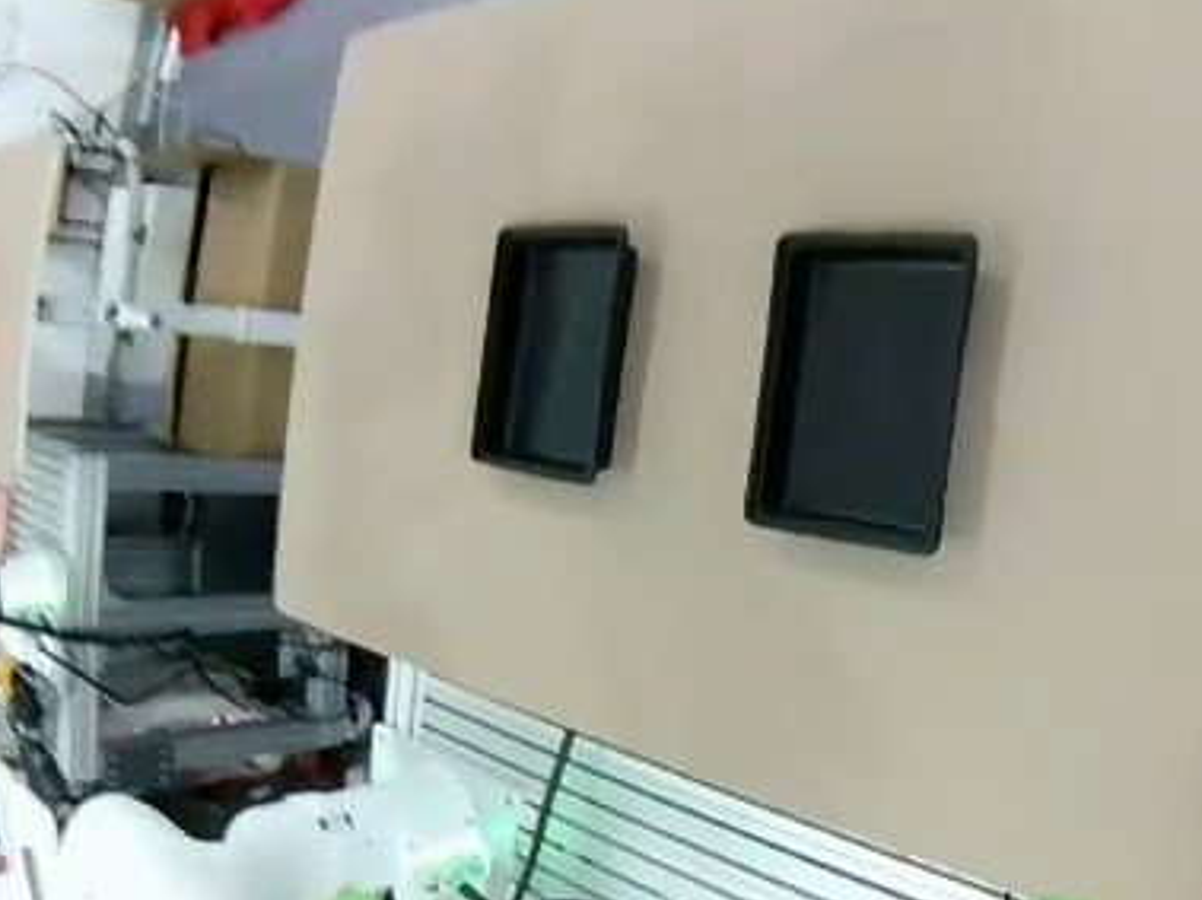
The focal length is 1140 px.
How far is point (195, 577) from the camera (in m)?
2.607
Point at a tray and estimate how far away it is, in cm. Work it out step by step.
Position in the image: (866, 338)
Endpoints: (764, 372), (957, 396)
Apparent size = sqrt((957 - 764)**2 + (396 - 372)**2) = 194 px
Real size ~ 12.5 cm
Distance = focal length * real size / apparent size = 1140 * 12.5 / 194 = 73.5 cm
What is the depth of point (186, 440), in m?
2.314
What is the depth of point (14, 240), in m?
1.667
